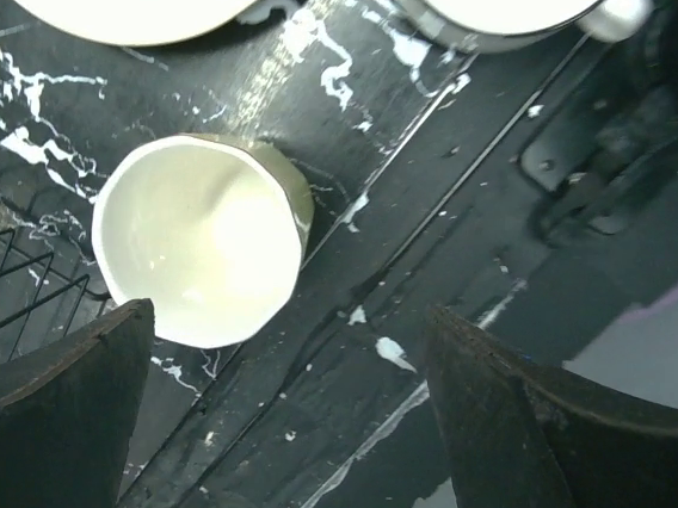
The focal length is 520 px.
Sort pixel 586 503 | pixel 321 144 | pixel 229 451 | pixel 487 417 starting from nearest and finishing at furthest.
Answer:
pixel 586 503
pixel 487 417
pixel 321 144
pixel 229 451

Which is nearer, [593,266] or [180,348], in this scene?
[593,266]

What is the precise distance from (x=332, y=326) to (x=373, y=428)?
0.072 meters

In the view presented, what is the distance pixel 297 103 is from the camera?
0.288 meters

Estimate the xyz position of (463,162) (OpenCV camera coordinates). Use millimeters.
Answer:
(69, -51, 294)

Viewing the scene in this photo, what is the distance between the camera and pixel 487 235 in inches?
11.92

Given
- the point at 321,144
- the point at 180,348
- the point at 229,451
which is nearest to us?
the point at 321,144

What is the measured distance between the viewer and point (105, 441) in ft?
0.359

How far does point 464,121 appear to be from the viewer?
28.8cm

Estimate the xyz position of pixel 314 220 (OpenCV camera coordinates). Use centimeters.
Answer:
(-1.5, -2.0, 30.4)

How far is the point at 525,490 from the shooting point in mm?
87

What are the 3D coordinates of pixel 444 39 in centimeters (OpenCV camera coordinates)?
(5.2, -10.7, 26.2)

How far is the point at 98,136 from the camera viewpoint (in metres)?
0.297

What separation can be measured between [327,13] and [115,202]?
0.159 m

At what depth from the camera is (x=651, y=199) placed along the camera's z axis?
0.290 meters

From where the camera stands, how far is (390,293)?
12.42 inches

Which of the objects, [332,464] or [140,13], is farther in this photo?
[332,464]

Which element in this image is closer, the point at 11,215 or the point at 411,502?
the point at 11,215

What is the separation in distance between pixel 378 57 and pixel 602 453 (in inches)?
9.90

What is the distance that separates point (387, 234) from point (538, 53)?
124mm

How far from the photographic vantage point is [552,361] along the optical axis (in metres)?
0.315

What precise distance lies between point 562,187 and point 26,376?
27.5cm

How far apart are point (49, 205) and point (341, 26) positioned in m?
0.207
